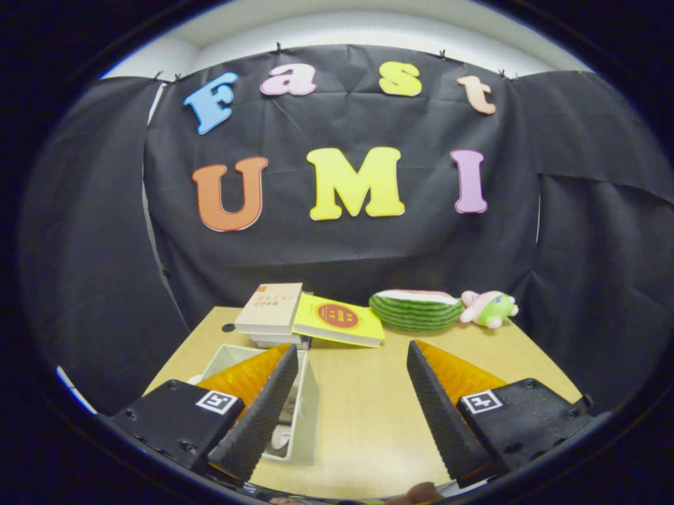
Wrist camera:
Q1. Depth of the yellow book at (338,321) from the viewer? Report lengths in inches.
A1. 25.8 in.

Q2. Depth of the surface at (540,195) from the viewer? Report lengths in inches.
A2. 31.1 in.

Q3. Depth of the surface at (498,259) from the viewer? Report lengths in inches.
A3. 35.5 in.

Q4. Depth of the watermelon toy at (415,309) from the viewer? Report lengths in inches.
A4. 25.2 in.

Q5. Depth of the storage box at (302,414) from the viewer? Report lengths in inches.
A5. 11.2 in.

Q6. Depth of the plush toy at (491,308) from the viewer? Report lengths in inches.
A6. 23.7 in.

